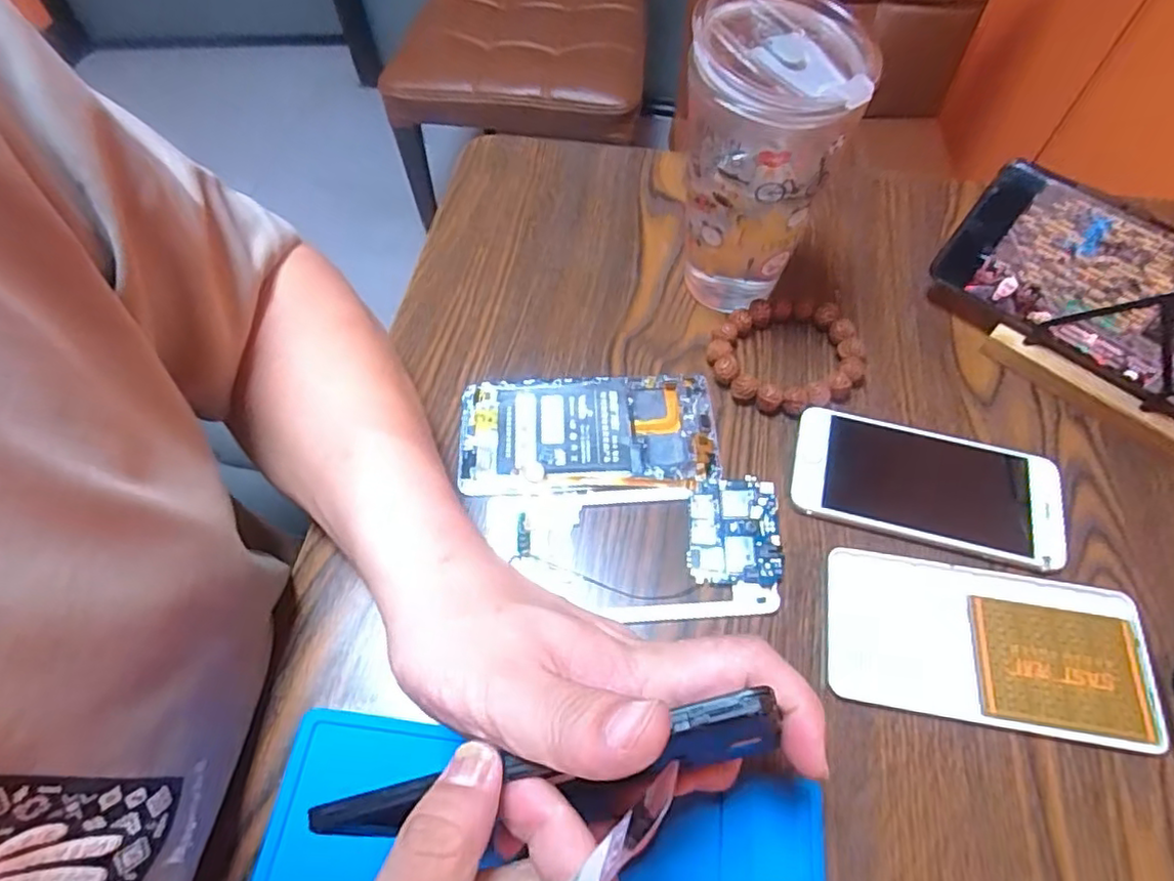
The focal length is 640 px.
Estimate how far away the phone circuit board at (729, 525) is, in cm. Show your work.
Edges: (734, 479), (734, 585)
Real size: about 5.4 cm
Size in pixels = 585 - 479 = 106 px
Depth = focal length * real size / size in pixels = 640 * 5.4 / 106 = 32.6 cm
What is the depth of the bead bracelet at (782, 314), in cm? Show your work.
Edges: (705, 359), (866, 359)
Real size: about 9.5 cm
Size in pixels = 866 - 705 = 161 px
Depth = focal length * real size / size in pixels = 640 * 9.5 / 161 = 37.8 cm
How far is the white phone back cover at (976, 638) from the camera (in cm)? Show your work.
Edges: (827, 620), (1155, 677)
Real size: about 15.7 cm
Size in pixels = sqrt((1155 - 827)^2 + (677 - 620)^2) = 333 px
Depth = focal length * real size / size in pixels = 640 * 15.7 / 333 = 30.2 cm
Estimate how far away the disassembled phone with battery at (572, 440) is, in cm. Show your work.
Edges: (458, 440), (717, 440)
Real size: about 14.5 cm
Size in pixels = 717 - 458 = 259 px
Depth = focal length * real size / size in pixels = 640 * 14.5 / 259 = 35.8 cm
